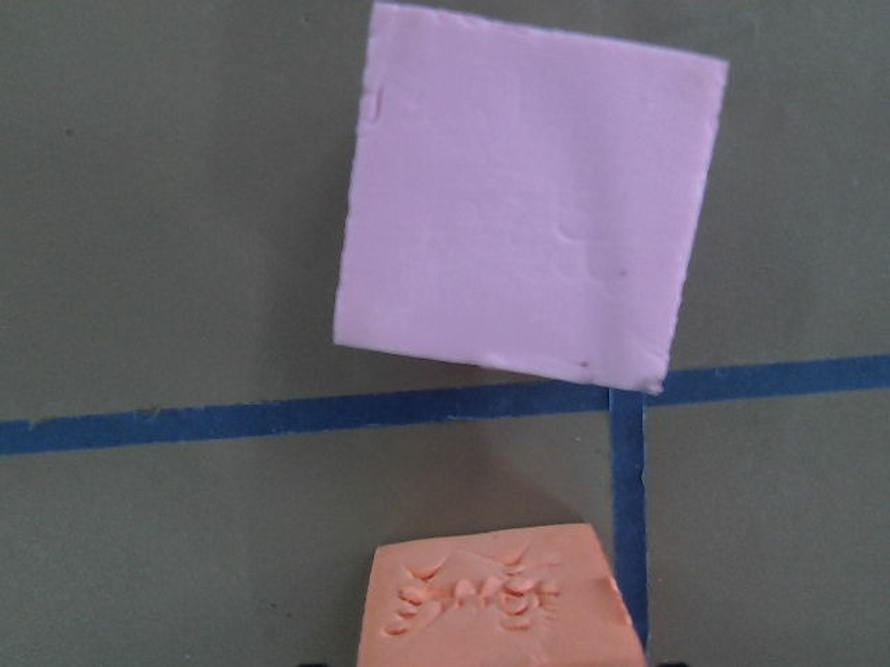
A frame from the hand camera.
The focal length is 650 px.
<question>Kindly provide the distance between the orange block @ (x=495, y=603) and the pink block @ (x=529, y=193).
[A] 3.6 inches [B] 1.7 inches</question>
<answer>[A]</answer>
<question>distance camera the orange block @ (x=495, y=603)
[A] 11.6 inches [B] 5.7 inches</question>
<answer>[B]</answer>
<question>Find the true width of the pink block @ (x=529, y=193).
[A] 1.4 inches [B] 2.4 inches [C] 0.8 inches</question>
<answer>[B]</answer>
